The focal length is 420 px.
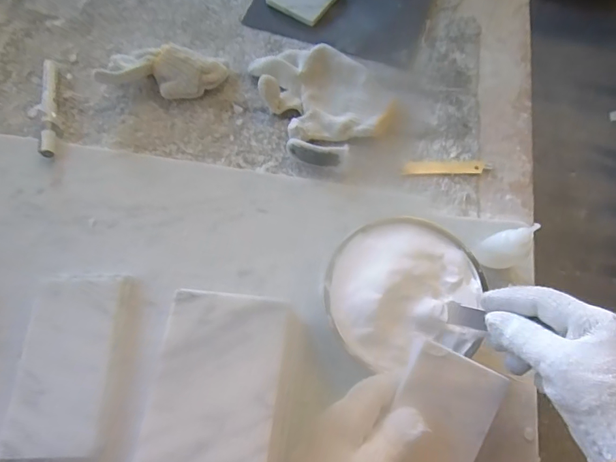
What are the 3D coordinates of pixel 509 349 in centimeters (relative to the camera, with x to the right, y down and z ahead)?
(15.2, 9.0, 31.0)

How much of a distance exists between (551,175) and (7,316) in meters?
1.521

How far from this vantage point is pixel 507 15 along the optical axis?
56.7 cm

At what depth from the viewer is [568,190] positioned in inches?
54.24

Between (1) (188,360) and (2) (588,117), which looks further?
(2) (588,117)

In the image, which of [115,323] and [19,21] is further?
[19,21]

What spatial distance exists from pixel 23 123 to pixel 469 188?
0.522 meters

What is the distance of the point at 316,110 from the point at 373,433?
355 mm

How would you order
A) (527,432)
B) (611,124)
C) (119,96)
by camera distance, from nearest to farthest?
(527,432) → (119,96) → (611,124)

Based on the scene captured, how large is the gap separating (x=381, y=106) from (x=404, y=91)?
3.8 cm

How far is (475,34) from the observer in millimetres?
557

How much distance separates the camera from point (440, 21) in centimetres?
56.2

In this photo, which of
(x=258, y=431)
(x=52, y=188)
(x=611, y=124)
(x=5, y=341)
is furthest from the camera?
(x=611, y=124)

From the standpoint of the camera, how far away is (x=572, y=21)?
1559mm

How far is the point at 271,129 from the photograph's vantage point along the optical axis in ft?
1.656

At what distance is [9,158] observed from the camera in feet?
1.587

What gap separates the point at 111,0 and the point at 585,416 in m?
0.697

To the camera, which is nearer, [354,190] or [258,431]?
[258,431]

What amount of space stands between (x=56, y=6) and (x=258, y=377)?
23.21 inches

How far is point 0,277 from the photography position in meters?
0.426

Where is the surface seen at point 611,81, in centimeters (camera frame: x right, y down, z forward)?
(105.8, -52.0, 141.5)

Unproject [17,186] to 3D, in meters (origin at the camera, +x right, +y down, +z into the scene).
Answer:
(-0.311, -0.047, 0.471)

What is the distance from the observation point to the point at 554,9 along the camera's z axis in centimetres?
156.0
